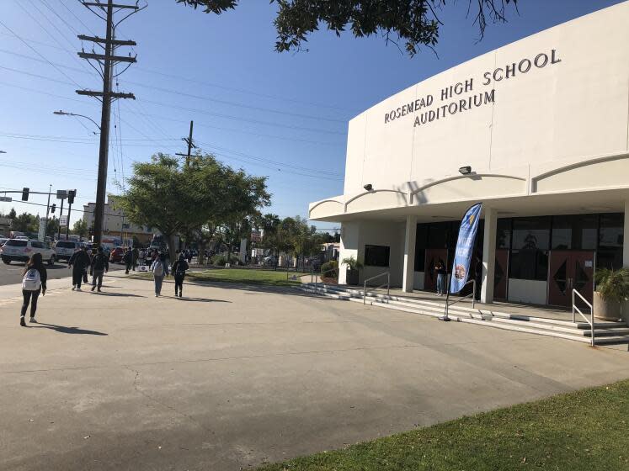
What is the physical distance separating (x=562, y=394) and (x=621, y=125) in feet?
32.4

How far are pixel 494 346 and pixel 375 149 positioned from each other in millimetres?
15213

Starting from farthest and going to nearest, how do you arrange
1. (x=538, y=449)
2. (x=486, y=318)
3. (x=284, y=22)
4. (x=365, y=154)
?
(x=365, y=154) → (x=486, y=318) → (x=284, y=22) → (x=538, y=449)

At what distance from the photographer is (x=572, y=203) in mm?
14555

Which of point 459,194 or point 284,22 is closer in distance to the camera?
point 284,22

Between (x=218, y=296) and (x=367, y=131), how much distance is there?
12308mm

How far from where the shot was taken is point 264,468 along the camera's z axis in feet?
12.6

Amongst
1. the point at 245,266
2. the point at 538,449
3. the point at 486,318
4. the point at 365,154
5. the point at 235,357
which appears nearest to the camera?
the point at 538,449

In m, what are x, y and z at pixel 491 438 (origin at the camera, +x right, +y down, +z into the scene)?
(1.79, 2.06, 4.69)

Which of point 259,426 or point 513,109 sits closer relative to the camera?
point 259,426

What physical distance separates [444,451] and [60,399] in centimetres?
422

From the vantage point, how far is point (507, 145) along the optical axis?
16.5 m

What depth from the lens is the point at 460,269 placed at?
12766mm

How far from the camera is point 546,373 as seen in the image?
7.87 m

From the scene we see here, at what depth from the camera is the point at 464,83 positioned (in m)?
18.4

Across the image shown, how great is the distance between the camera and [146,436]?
4.39 m

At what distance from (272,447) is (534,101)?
598 inches

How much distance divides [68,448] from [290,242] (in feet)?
177

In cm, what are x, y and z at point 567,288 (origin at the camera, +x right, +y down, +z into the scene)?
(912, 192, 1666)

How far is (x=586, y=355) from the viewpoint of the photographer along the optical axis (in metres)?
9.57

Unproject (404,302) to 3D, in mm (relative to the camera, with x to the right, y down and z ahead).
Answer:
(3252, 2416, 16703)

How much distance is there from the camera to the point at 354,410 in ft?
18.2

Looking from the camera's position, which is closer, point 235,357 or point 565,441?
point 565,441
